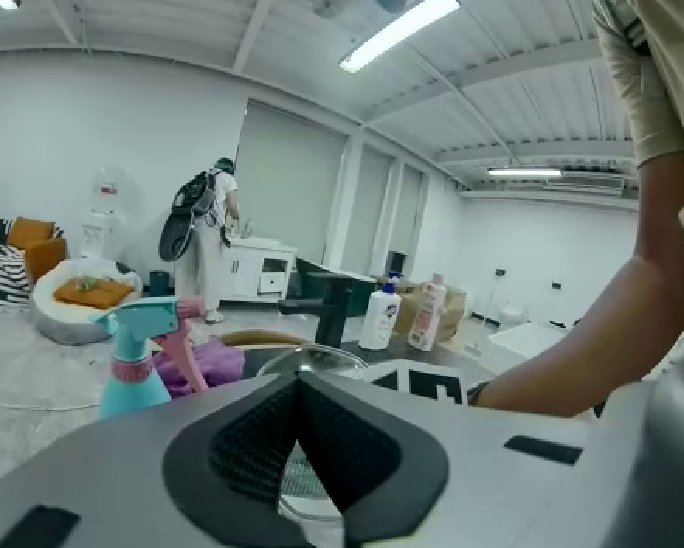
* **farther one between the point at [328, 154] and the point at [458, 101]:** The point at [328, 154]
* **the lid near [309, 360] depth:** 1.5 feet
